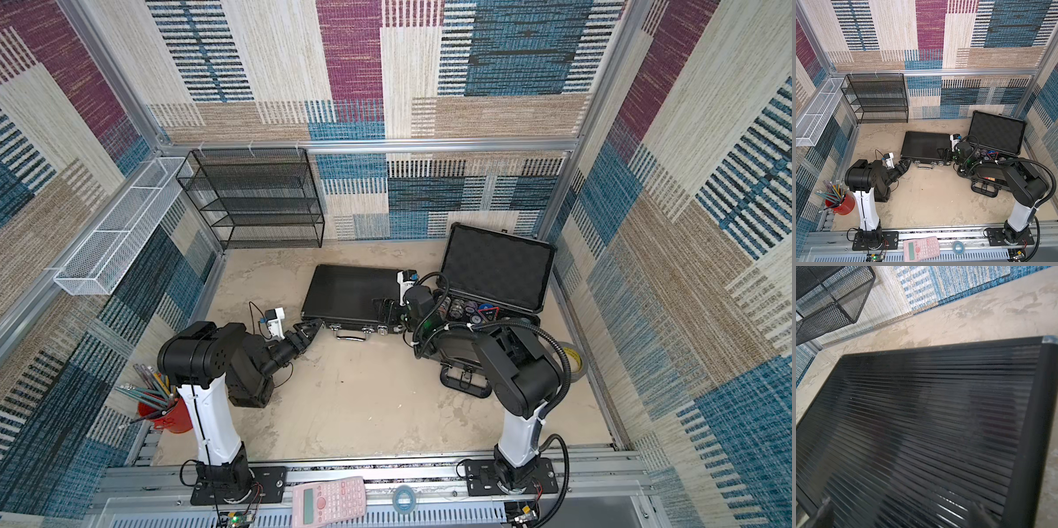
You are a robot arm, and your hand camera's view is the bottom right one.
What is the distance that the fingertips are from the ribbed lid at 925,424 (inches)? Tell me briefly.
Estimated at 3.4 inches.

